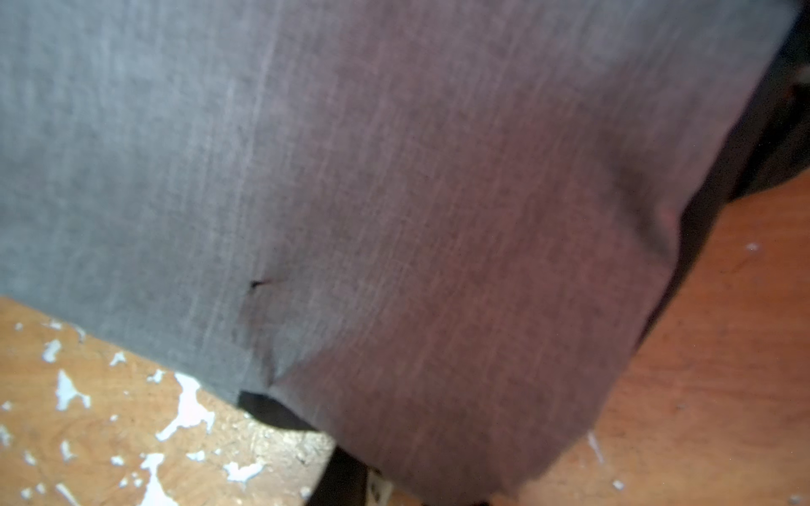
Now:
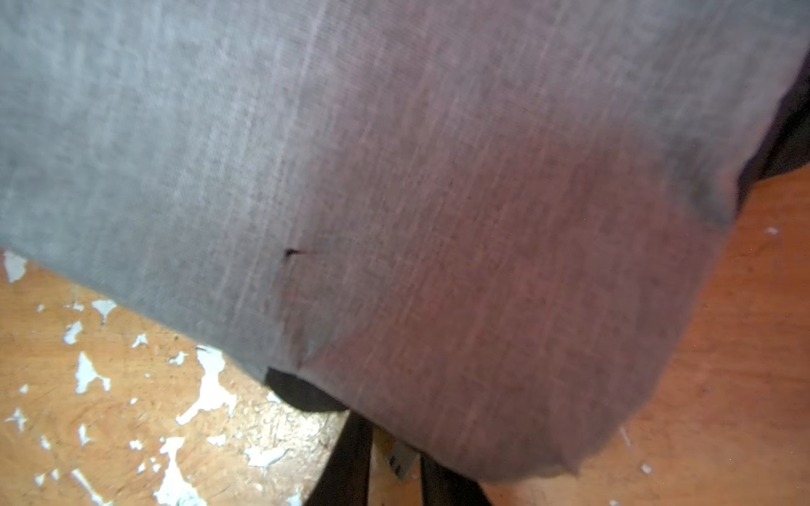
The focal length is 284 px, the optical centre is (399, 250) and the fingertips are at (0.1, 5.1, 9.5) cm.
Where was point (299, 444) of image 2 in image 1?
[276, 460]
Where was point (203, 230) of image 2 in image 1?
[168, 262]
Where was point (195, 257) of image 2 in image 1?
[162, 288]
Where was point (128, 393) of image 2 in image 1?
[108, 410]
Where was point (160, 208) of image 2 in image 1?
[124, 243]
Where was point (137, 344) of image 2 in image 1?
[115, 362]
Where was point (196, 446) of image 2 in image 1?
[176, 462]
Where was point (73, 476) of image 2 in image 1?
[58, 490]
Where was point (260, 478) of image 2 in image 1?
[240, 492]
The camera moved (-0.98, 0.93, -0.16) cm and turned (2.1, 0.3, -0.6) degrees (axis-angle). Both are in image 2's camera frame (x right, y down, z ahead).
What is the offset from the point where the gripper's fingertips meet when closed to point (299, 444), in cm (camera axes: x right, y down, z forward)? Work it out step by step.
In image 1: (276, 460)
Lens distortion: small
Corrected for the turn = (276, 460) rotated by (-2.1, -0.3, 0.6) degrees = (268, 476)
Shift in y = 476 - 444 = 32 px
Pixels from centre = 476 - 250 = 226 px
Depth = (focal length * move down - pixels from centre * move ahead) / shift = (284 * 0.93 - 226 * (-0.16)) / 32 = (264.12 - (-36.16)) / 32 = 300.28 / 32 = 9.4 cm
Right of the camera ~ -3.3 cm
Down from the camera ~ 6.0 cm
From the fingertips = (right, down, depth) - fingertips = (-3.3, 6.0, 9.4) - (0.1, 5.1, 9.5) = (-3.4, 0.9, -0.1) cm
If I closed now, would that point be between the fingertips? maybe
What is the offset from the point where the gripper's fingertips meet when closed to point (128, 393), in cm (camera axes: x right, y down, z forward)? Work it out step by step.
In image 1: (108, 410)
Lens distortion: small
Corrected for the turn = (108, 410) rotated by (-2.1, -0.3, 0.6) degrees = (97, 422)
Shift in x = 97 - 128 = -31 px
Pixels from centre = 97 - 399 = -302 px
Depth = (focal length * move right - pixels from centre * move ahead) / shift = (284 * (-0.98) - (-302) * (-0.16)) / (-31) = (-278.32 - 48.32) / (-31) = -326.64 / (-31) = 10.5 cm
Right of the camera ~ -10.0 cm
Down from the camera ~ 4.9 cm
From the fingertips = (right, down, depth) - fingertips = (-10.0, 4.9, 10.5) - (0.1, 5.1, 9.5) = (-10.1, -0.2, 1.0) cm
If I closed now, would that point be between the fingertips? no
